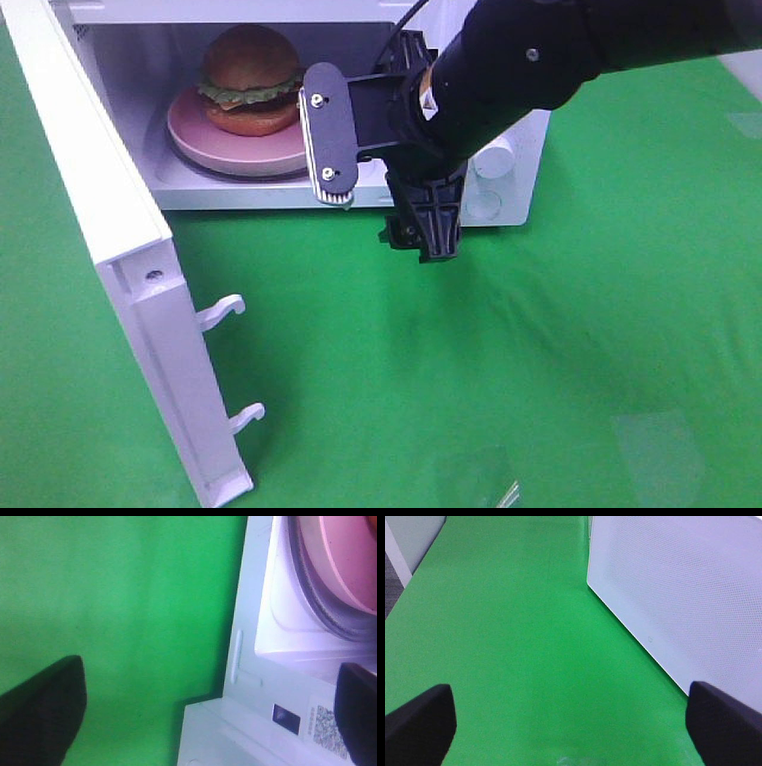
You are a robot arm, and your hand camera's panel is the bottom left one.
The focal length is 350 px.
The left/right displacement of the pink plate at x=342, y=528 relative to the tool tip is 11 cm right.
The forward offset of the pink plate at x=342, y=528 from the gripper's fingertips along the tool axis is 19 cm.
